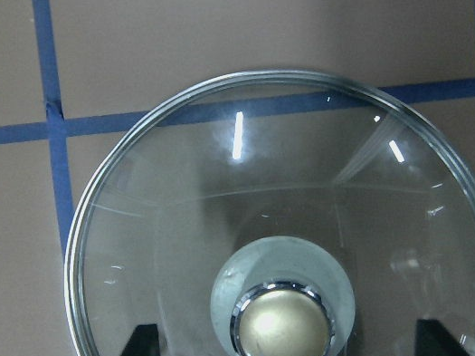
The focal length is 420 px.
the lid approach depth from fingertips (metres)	0.09
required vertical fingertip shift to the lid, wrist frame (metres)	up: 0.03
